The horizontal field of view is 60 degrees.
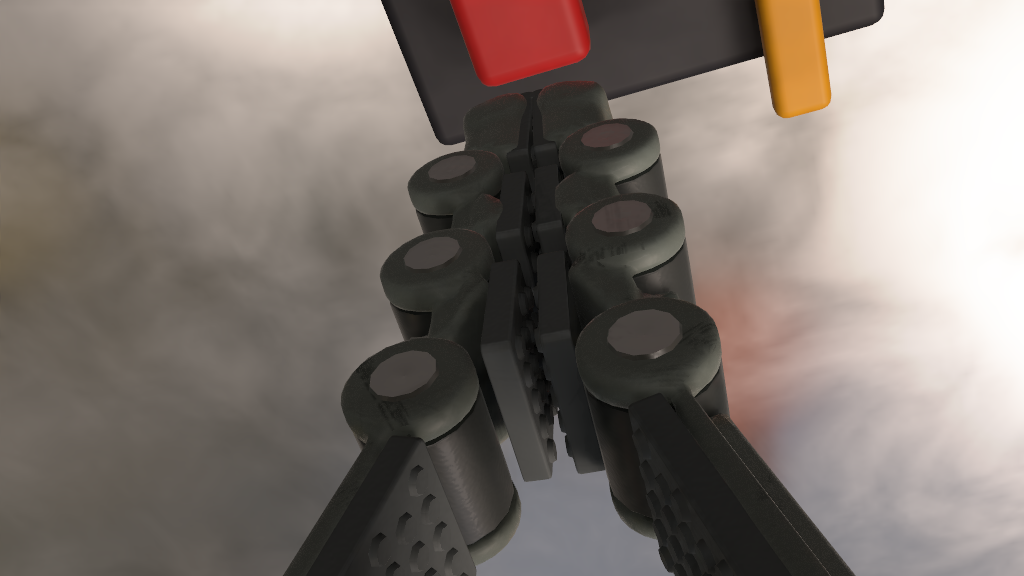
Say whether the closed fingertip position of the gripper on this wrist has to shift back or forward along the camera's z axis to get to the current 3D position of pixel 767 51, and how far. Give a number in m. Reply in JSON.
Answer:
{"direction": "forward", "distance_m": 0.066}

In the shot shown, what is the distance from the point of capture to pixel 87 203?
298 millimetres

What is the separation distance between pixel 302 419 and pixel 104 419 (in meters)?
0.080

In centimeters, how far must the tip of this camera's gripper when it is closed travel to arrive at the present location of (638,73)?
9.4

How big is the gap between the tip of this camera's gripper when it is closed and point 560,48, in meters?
0.067

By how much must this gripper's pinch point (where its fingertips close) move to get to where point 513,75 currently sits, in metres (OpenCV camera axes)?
(-0.005, -0.033, 0.060)

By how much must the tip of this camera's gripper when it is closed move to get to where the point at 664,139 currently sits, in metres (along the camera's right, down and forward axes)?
(0.042, -0.030, 0.130)

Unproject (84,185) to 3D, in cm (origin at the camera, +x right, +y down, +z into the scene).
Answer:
(-14.1, -3.4, 29.5)

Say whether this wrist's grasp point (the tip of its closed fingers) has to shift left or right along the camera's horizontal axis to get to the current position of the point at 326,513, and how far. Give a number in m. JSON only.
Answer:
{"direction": "left", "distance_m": 0.023}

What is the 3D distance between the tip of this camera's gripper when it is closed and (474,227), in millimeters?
31

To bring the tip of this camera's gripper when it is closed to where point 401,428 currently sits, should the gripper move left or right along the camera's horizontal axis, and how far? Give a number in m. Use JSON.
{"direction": "left", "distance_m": 0.017}

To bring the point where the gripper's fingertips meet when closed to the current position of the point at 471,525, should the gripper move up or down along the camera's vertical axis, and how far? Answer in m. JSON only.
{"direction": "down", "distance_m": 0.043}

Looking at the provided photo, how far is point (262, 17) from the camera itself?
0.855 ft

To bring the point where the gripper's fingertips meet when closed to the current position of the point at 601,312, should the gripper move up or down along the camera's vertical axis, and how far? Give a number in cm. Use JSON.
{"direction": "down", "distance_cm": 1.9}

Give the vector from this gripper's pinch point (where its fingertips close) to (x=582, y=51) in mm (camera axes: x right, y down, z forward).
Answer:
(11, -38, 56)

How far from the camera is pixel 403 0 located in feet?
0.727

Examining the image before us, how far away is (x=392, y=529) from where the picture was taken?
84 mm

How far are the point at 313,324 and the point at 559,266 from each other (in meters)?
0.231

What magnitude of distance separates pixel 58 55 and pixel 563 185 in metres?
0.212

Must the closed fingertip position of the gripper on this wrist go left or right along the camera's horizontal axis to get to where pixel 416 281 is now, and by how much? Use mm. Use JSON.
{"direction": "left", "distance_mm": 18}
